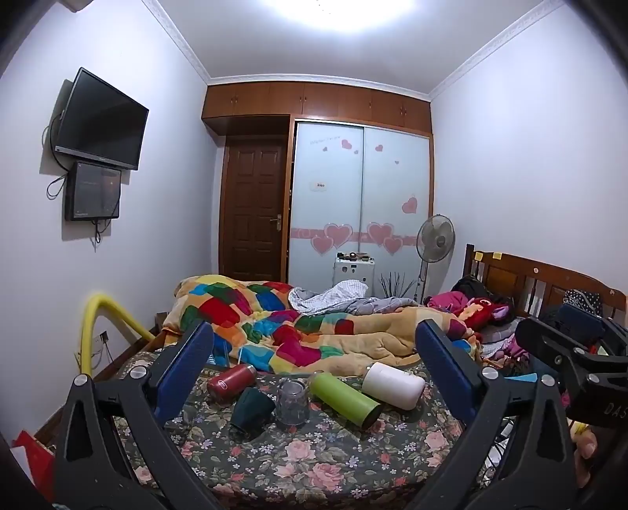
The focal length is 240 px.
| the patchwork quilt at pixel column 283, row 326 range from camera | 94.2 cm. |
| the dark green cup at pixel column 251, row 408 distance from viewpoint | 37.0 cm. |
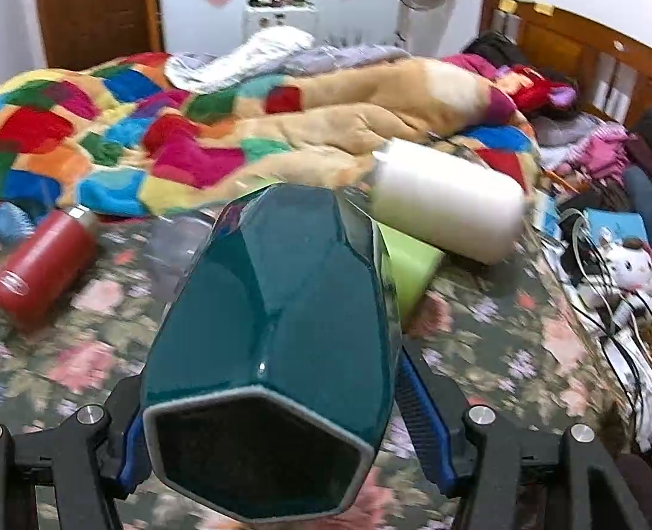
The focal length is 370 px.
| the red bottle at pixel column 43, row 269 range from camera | 23.4 cm. |
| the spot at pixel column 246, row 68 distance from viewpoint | 79.7 cm. |
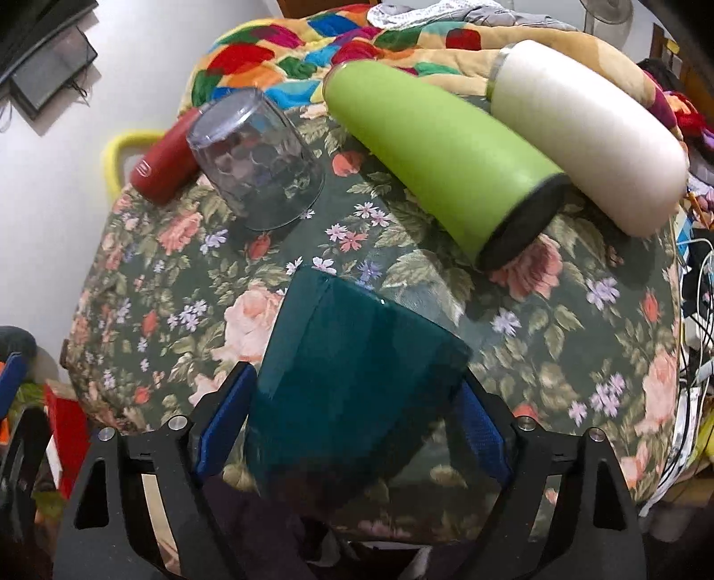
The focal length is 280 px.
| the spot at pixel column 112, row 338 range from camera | 20.1 cm. |
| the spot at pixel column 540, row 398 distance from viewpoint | 10.4 cm. |
